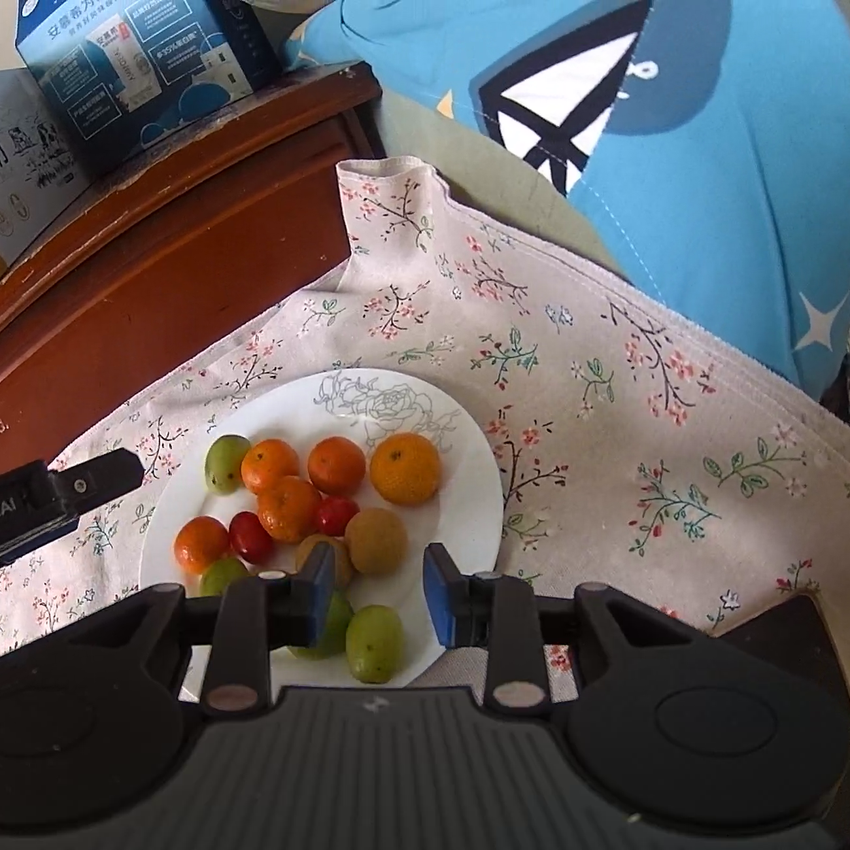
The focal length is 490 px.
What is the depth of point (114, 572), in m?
0.283
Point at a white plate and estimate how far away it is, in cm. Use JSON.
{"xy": [365, 405], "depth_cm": 28.1}
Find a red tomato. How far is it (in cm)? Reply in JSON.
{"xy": [248, 538], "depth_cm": 23.8}
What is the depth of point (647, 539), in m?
0.185
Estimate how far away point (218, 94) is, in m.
0.392
